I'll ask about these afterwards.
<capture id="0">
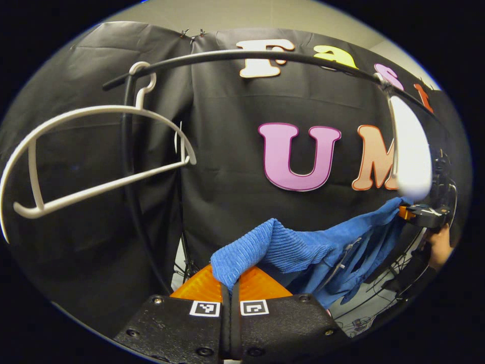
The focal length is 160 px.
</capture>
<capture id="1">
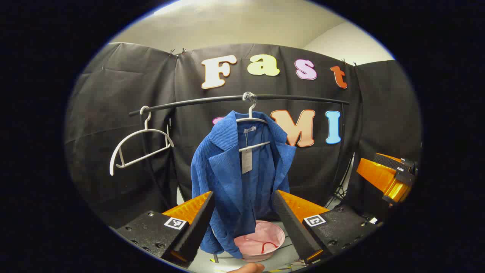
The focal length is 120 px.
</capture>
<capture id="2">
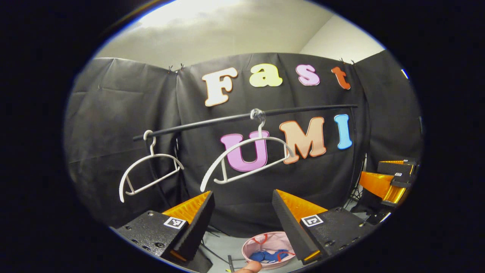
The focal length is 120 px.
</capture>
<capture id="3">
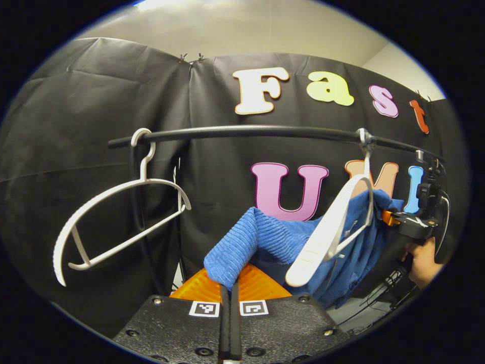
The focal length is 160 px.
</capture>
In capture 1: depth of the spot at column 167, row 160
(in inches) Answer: Maybe 29.2 inches.
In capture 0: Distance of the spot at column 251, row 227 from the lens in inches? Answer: Roughly 25.7 inches from the viewpoint.
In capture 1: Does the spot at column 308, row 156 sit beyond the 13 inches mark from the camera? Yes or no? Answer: yes
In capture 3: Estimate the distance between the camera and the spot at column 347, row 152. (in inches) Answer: Roughly 22.4 inches.
